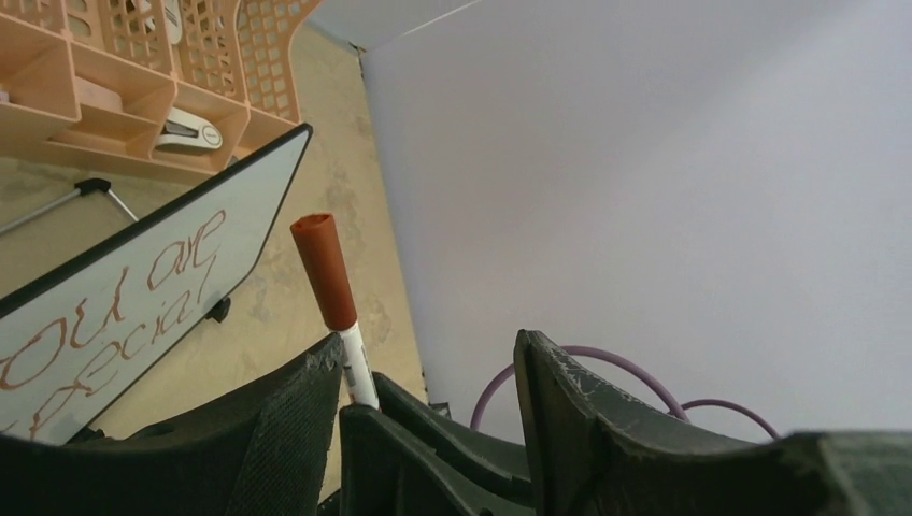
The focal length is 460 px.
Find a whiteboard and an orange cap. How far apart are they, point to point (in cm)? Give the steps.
Whiteboard: pixel (93, 321), depth ≈ 25.6 cm
Orange cap: pixel (314, 233), depth ≈ 12.7 cm
Difference across the image ≈ 17.1 cm
Depth difference = 25.6 − 12.7 = 12.9 cm
Total distance = √(difference across the image² + depth difference²) = √(17.1² + 12.9²) = 21.4 cm
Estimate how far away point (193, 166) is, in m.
0.471
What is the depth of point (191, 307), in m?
0.398
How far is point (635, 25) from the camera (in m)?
0.750
